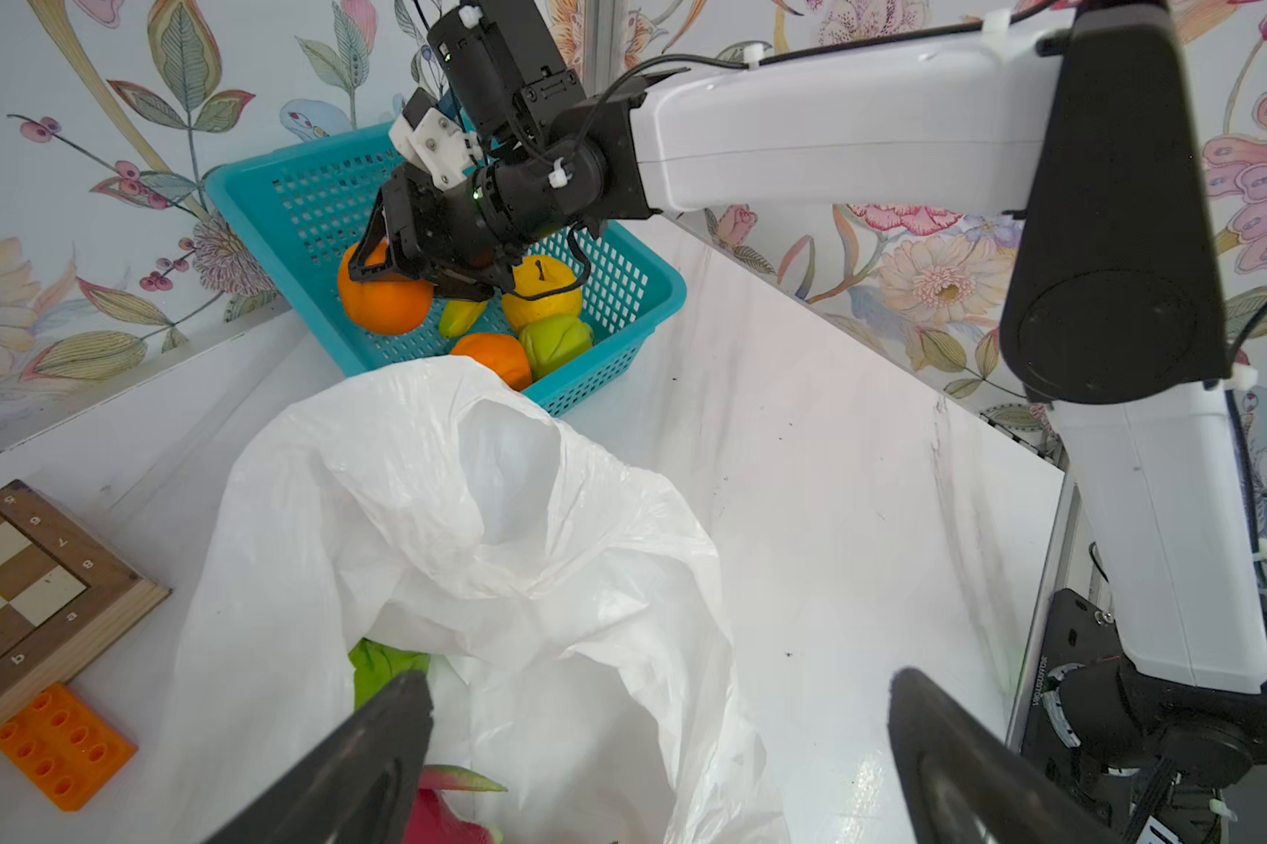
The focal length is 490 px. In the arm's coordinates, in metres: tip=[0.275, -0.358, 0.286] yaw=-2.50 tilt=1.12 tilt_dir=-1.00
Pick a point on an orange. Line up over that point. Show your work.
Orange: at (389, 305)
Spot straight below the gripper: (591, 785)
Error right in the picture ≈ -0.191 m
Error up in the picture ≈ 0.300 m
Picture right, in the arm's axes = (cos(yaw), sin(yaw)) = (cos(-2.50), sin(-2.50)) = (-0.801, -0.598)
Picture up, in the arm's axes = (-sin(yaw), cos(yaw)) = (0.598, -0.801)
Move = error right × picture right + error up × picture up = -0.191 × (-0.801, -0.598) + 0.300 × (0.598, -0.801) = (0.332, -0.126) m
New position = tip + move = (0.275, -0.358) + (0.332, -0.126) = (0.607, -0.484) m
Length of the move = √(0.332² + (-0.126)²) = 0.355 m
Lined up already (within 0.02 m)? 0.355 ≥ 0.02, so no
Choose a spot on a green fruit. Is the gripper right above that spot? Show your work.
Green fruit: at (558, 336)
Spot straight below the gripper: (591, 785)
Error right in the picture ≈ -0.054 m
Error up in the picture ≈ 0.296 m
Picture right, in the arm's axes = (cos(yaw), sin(yaw)) = (cos(-2.50), sin(-2.50)) = (-0.801, -0.598)
Picture up, in the arm's axes = (-sin(yaw), cos(yaw)) = (0.598, -0.801)
Move = error right × picture right + error up × picture up = -0.054 × (-0.801, -0.598) + 0.296 × (0.598, -0.801) = (0.220, -0.205) m
New position = tip + move = (0.275, -0.358) + (0.220, -0.205) = (0.495, -0.563) m
Length of the move = √(0.220² + (-0.205)²) = 0.301 m
Lined up (within 0.02 m)? 0.301 ≥ 0.02, so no
